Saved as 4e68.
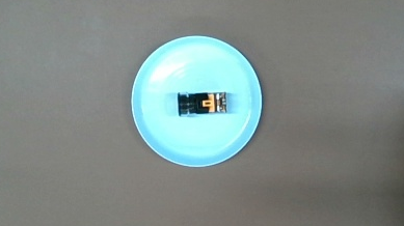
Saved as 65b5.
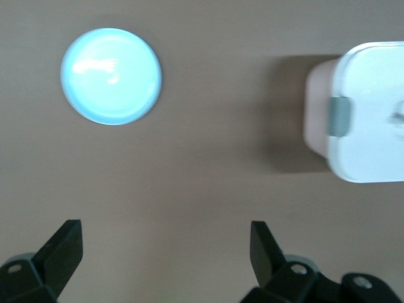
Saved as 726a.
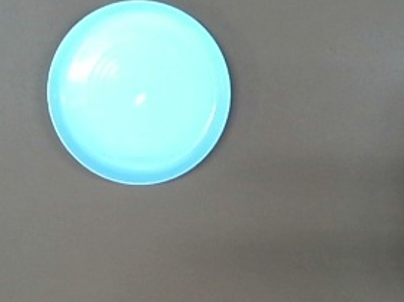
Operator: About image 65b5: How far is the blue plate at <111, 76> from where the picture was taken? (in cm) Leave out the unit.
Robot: 56.9
